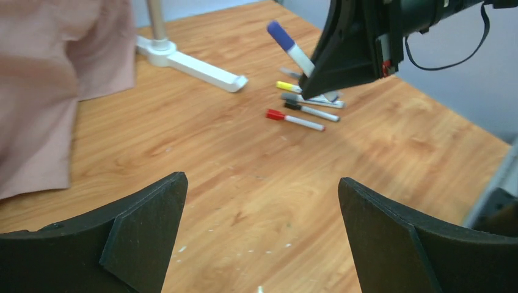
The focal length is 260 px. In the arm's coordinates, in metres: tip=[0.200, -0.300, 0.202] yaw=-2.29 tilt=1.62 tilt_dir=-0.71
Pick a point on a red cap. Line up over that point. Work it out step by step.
Red cap: pixel (274, 114)
Where the gripper would land: (243, 282)
Offset right in the image ≈ 0.034 m
Offset up in the image ≈ 0.265 m
Image right, in the arm's axes = (cos(yaw), sin(yaw)) = (cos(-2.29), sin(-2.29)) = (-0.659, -0.752)
Image up, in the arm's axes = (-sin(yaw), cos(yaw)) = (0.752, -0.659)
Move = offset right × image right + offset up × image up = 0.034 × (-0.659, -0.752) + 0.265 × (0.752, -0.659) = (0.177, -0.200) m
Target = tip + move = (0.200, -0.300) + (0.177, -0.200) = (0.377, -0.500) m
Distance to move = √(0.177² + (-0.200)²) = 0.267 m
Already lined up (within 0.02 m)? 0.267 ≥ 0.02, so no
